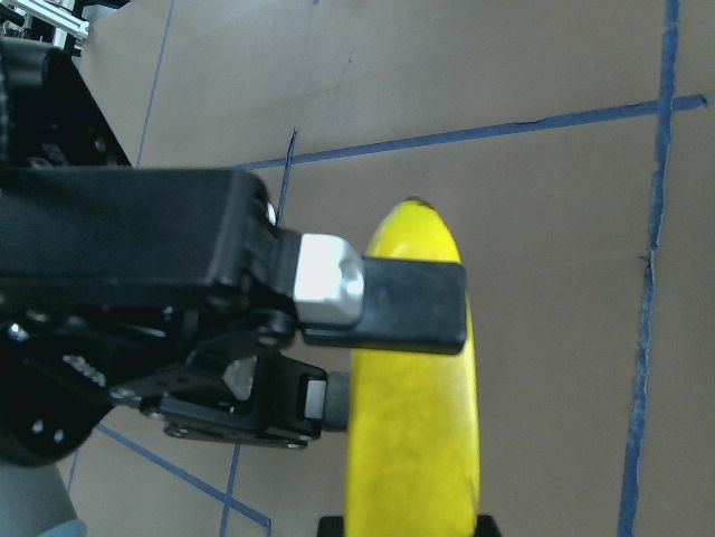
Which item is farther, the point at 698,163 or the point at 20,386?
the point at 698,163

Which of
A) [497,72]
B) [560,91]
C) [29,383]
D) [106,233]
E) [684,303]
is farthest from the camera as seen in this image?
[497,72]

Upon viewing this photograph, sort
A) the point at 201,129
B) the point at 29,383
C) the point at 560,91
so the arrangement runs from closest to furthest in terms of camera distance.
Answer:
1. the point at 29,383
2. the point at 560,91
3. the point at 201,129

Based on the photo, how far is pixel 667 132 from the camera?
1.174 feet

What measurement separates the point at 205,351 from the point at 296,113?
53.7 cm

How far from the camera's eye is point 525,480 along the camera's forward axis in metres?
0.375

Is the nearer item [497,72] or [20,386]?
[20,386]

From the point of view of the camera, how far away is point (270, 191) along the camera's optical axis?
0.636 metres

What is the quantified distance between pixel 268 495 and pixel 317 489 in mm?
73

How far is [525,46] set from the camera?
444 mm

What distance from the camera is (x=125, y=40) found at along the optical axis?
1.038m

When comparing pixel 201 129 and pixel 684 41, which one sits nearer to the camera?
pixel 684 41

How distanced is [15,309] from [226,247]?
0.056 meters

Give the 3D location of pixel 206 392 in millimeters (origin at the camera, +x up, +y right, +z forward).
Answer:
(-45, -55, 186)

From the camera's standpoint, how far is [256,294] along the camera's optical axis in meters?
0.118

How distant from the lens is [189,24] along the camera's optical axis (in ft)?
2.853

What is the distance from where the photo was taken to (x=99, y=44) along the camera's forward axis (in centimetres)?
113.7

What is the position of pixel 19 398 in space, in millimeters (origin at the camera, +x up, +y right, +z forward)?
(-42, -109, 166)

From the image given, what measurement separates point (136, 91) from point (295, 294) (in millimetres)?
979

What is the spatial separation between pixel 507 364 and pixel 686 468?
13.0 cm

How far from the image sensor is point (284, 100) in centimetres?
65.2

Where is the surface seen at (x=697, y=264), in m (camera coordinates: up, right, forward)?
(0.001, 0.218, 0.331)

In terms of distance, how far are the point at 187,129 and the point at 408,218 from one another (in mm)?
714
